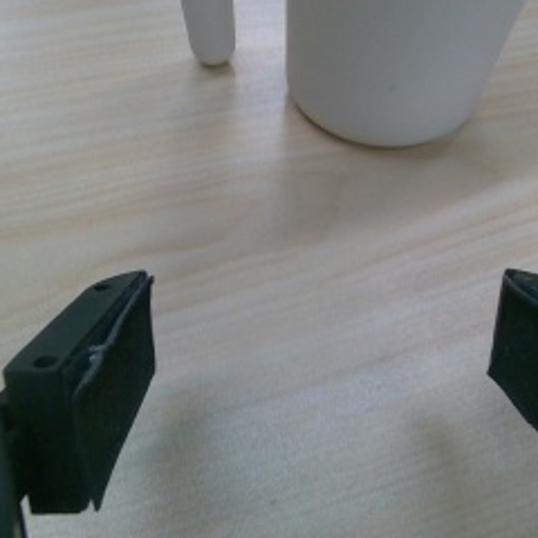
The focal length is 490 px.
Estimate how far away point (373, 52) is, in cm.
13.5
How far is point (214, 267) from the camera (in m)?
0.142
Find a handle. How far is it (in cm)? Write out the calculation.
Pixel: (218, 48)
Edges: (189, 32), (234, 32)
Apparent size = 234 − 189 = 45 px
True size ≈ 1.6 cm
Distance = focal length × true size ÷ apparent size = 490 × 1.6 ÷ 45 = 17.4 cm
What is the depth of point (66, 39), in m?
0.200
